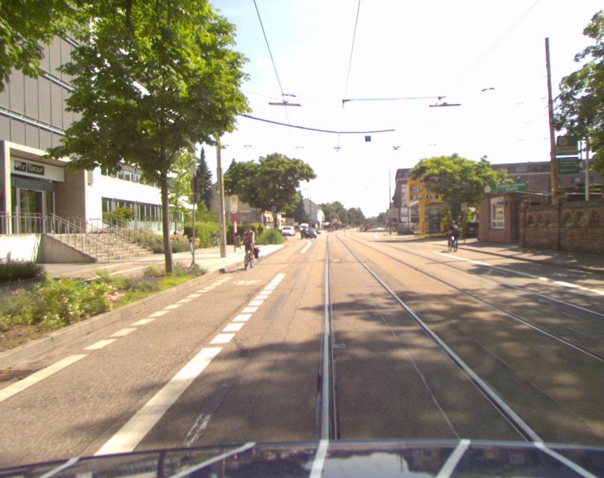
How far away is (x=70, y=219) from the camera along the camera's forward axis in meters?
21.4

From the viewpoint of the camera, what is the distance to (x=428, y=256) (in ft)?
69.0

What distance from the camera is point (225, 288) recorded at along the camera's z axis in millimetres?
12464

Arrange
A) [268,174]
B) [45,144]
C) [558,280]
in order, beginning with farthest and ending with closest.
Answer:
[268,174] > [45,144] > [558,280]

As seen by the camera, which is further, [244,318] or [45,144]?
[45,144]

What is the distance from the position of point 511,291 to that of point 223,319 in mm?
6860

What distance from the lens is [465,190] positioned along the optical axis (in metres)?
40.8

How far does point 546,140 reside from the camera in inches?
820

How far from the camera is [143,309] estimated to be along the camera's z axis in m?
9.15

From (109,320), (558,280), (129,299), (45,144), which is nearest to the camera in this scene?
(109,320)

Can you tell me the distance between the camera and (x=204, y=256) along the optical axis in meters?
23.5

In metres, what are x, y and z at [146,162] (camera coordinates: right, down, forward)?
(-4.19, -2.07, 11.53)

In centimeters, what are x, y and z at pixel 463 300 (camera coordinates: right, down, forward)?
(353, 134, 889)

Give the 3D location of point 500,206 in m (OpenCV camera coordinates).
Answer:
(13.39, -2.16, 27.24)

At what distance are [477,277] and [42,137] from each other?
2475cm

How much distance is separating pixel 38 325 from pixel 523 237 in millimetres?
22954

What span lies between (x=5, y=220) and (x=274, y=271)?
12.7 meters

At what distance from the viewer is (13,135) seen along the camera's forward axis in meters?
22.6

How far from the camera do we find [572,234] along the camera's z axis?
18.2 m

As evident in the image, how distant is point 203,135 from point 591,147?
16.6 m

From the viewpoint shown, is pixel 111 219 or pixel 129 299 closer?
pixel 129 299

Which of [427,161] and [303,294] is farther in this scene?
[427,161]

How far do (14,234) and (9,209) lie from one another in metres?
1.20
